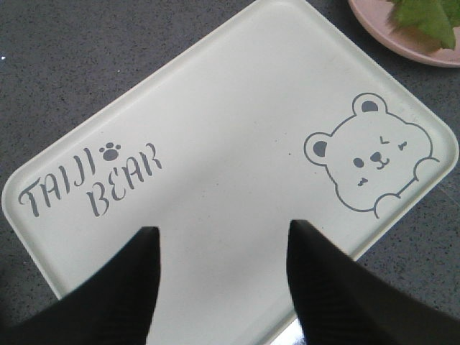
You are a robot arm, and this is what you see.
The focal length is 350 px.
- How would you describe where the pink plate located at 411,43 is, relative to the fingers, on all three gripper axes, in cm?
= 20.6 right, 4.5 up, 29.3 forward
- how far left or right do the fingers have to go to be in line with the tray located at 272,125
[cm]
= 5.5 right
- With 50 cm more along my pointing direction, would I still be short of the tray located at 272,125? (Y/N)
= N.
